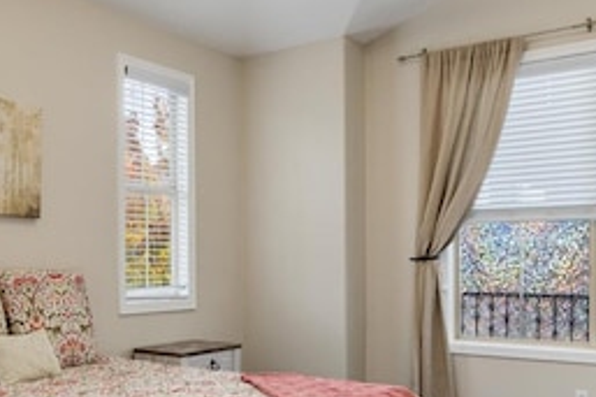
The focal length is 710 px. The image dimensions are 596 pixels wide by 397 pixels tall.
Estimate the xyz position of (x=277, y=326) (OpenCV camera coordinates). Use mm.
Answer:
(-169, 972, 5260)

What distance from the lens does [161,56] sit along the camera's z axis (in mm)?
4920

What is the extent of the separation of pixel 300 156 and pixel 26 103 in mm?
2044

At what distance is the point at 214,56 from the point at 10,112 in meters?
1.91

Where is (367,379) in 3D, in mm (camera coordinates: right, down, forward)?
(504, 1347, 5154)

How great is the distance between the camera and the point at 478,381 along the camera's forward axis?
15.8 ft

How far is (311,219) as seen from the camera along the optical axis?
5174 millimetres

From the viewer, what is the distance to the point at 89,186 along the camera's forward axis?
4.32 meters

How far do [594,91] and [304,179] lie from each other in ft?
6.40

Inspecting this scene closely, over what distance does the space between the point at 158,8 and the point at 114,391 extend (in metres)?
2.61

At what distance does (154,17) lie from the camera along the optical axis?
4765mm

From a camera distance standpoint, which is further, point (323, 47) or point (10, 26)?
point (323, 47)

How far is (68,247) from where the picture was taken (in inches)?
163

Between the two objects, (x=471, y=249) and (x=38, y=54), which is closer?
(x=38, y=54)

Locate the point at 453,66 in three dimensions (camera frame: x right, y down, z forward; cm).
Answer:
(103, -87, 505)

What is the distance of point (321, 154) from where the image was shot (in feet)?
17.0

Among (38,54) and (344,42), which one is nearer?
(38,54)

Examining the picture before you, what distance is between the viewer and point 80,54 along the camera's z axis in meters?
4.34

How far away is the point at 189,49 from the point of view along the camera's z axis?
204 inches

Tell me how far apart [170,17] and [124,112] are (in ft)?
2.35

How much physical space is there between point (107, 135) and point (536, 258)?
2932mm
